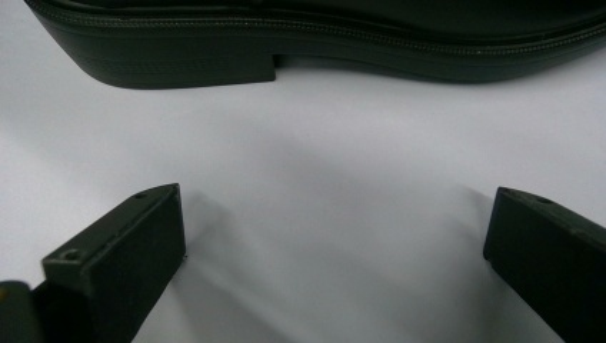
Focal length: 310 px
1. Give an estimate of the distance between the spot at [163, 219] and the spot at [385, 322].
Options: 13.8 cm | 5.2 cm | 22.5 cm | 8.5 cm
8.5 cm
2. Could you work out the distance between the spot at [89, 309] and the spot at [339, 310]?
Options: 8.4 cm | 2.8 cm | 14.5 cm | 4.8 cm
8.4 cm
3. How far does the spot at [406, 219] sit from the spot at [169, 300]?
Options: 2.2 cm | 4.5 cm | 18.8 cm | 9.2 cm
9.2 cm
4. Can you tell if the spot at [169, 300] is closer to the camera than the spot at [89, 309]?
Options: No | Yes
No
